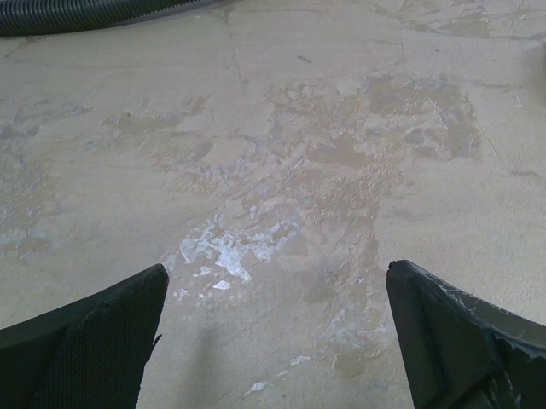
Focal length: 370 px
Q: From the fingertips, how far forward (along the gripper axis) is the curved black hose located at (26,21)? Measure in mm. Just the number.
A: 224
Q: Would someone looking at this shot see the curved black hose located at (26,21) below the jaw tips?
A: no
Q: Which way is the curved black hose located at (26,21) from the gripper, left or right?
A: left
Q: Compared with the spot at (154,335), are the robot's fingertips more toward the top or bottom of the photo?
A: top
